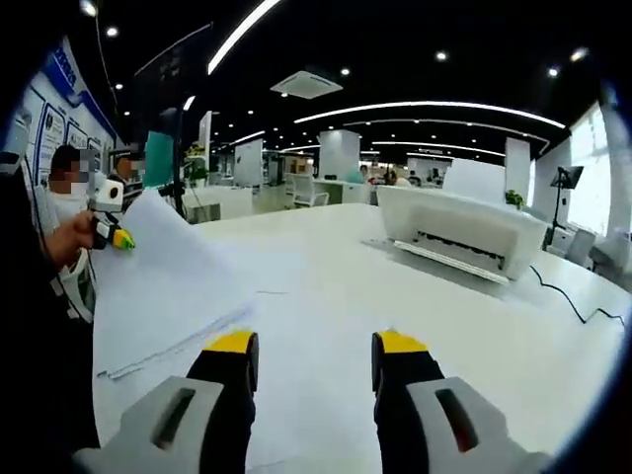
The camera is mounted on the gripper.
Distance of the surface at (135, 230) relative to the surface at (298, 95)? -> 3.943m.
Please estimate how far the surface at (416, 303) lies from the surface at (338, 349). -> 0.143m.
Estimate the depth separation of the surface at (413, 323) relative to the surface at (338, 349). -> 0.033m.
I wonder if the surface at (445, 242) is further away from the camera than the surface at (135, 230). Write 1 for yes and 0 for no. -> 1
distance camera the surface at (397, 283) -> 0.320m.
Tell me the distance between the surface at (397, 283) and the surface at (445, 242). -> 0.243m.
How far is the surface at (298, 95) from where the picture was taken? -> 3.177m.
